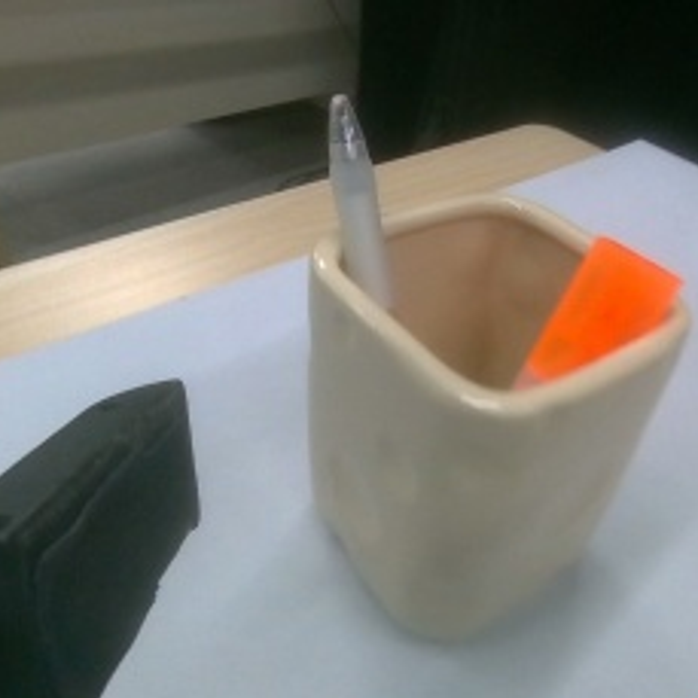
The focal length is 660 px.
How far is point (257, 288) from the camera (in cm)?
33.6
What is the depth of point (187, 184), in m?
1.770
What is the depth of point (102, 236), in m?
1.550
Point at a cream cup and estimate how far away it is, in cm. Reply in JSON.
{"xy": [480, 443], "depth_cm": 14.2}
